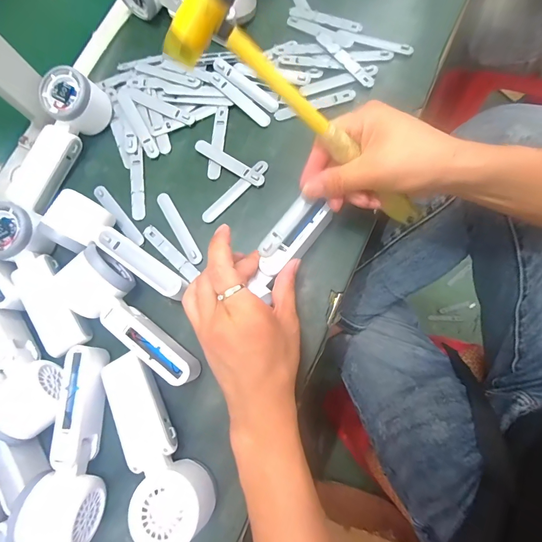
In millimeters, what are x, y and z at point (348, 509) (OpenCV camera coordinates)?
(170, 525, 748)

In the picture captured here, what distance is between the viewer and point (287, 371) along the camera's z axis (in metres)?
0.27

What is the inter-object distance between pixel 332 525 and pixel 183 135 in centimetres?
61.2

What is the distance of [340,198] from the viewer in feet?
0.98

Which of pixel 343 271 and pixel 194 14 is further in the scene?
pixel 343 271

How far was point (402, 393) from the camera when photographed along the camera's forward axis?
42.7 cm

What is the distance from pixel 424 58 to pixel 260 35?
20.6 centimetres

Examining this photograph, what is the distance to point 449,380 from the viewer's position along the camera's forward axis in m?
0.43

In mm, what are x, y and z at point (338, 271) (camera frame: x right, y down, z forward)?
(69, 0, 347)

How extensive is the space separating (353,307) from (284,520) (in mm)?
277

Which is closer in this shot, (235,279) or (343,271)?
(235,279)

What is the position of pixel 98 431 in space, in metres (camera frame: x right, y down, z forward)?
(-0.165, 0.154, 0.325)

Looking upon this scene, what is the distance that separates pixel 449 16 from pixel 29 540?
67.1 cm

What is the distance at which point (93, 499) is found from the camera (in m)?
0.30

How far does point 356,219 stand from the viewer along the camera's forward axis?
0.35 metres

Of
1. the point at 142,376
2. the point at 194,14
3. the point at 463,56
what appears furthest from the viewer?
the point at 463,56

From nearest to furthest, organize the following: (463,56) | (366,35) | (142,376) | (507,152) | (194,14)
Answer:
(194,14) < (507,152) < (142,376) < (366,35) < (463,56)

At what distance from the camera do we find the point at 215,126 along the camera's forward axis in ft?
1.30

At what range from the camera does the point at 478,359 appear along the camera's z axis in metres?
0.55

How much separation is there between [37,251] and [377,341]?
437mm

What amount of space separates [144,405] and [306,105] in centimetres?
29.5

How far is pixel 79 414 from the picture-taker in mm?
309

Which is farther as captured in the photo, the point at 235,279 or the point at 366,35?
the point at 366,35
